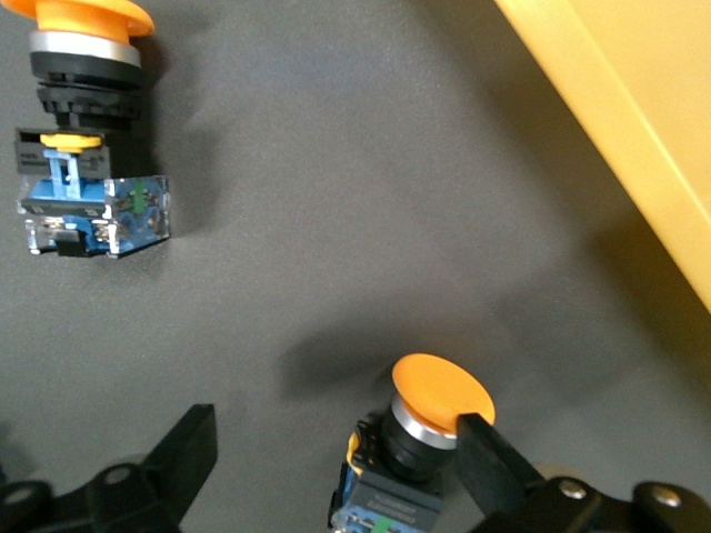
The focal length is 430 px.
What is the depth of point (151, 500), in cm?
9.2
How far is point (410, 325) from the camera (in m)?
0.17
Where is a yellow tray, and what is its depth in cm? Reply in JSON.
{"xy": [628, 61], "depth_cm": 14.1}
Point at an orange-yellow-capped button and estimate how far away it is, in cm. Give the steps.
Position in the image: (438, 391)
Opposite edges: (393, 371), (493, 421)
Size in pixels = √((493 − 393)² + (421 − 371)²) = 112 px
Real size ≈ 4.0 cm
Depth = focal length × real size ÷ size in pixels = 430 × 4.0 ÷ 112 = 15.4 cm
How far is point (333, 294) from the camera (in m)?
0.17
